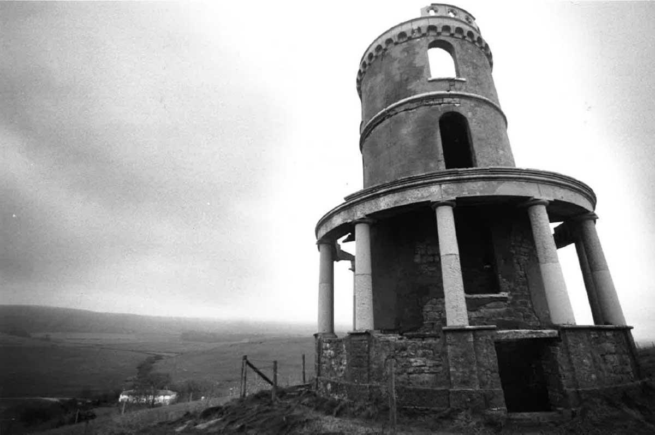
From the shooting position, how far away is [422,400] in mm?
7223

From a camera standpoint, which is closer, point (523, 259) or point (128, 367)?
point (523, 259)

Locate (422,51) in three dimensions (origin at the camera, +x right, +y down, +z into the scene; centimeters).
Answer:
(369, -645, 1248)

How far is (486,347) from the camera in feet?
23.6

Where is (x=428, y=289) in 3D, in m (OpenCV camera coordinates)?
(2.97, 2.13, 9.50)

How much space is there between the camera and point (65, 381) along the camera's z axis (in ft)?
127

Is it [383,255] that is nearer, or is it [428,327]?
[428,327]

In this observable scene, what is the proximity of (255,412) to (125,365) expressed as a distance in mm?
58217

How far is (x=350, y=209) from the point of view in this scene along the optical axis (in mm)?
10164

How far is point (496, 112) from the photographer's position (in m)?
12.4

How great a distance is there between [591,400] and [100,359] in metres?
69.1

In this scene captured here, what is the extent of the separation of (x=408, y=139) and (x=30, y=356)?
65710 millimetres

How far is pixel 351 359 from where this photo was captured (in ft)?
28.1

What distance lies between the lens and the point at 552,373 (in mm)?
7480

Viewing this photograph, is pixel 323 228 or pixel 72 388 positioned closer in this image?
pixel 323 228

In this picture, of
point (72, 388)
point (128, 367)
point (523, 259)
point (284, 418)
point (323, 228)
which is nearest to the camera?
point (284, 418)

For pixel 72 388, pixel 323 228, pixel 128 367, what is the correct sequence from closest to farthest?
1. pixel 323 228
2. pixel 72 388
3. pixel 128 367

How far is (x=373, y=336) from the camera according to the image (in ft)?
27.6

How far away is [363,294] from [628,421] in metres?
5.90

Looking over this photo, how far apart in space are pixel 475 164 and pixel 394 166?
267 cm

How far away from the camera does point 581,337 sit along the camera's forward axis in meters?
7.39

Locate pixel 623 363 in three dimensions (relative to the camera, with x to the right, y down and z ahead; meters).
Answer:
(7.09, 3.49, 7.71)

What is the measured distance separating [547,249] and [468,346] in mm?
3388
